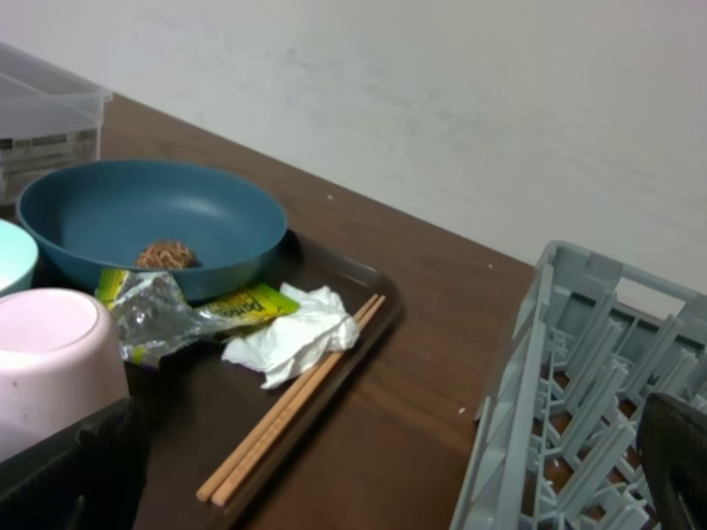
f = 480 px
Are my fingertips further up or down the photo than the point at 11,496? up
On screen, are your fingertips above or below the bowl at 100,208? below
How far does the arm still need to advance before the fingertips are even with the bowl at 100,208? ~33.8 centimetres
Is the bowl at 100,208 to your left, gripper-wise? yep
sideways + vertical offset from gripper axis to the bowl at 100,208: 27.0 centimetres left; 6.2 centimetres down
